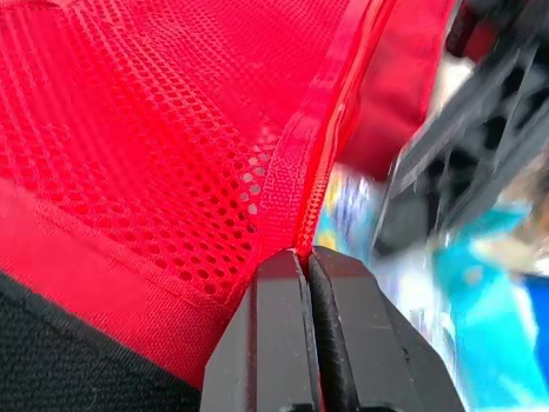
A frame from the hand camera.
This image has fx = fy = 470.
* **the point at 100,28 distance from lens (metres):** 0.143
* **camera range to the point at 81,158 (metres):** 0.105
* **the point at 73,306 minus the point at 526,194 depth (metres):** -0.084
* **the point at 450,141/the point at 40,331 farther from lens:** point at 450,141
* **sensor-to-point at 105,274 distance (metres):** 0.089
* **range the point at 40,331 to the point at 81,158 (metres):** 0.043
